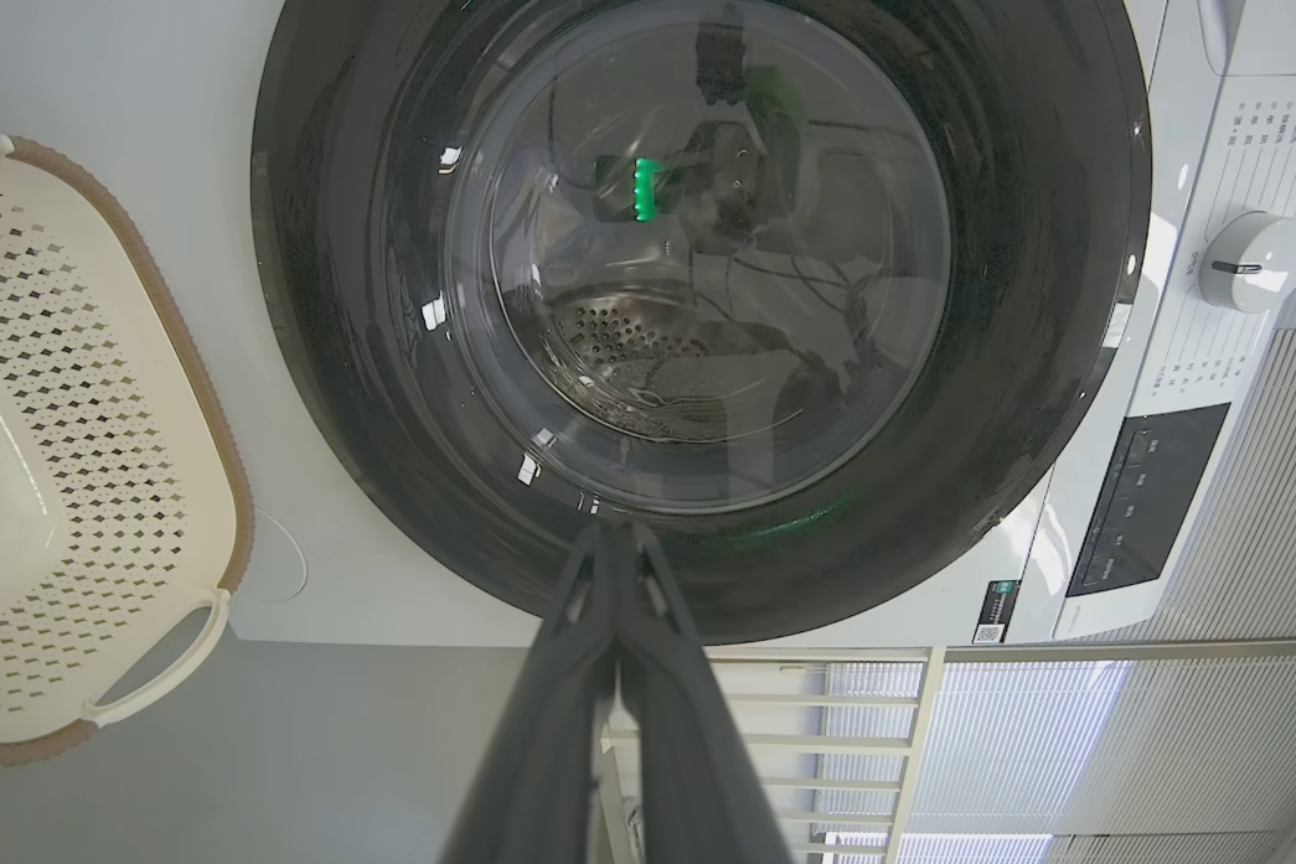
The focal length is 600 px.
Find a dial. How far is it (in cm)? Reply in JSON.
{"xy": [1251, 257], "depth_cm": 28.0}
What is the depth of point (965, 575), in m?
0.395
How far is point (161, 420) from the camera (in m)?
0.388
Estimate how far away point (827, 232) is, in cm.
33.8
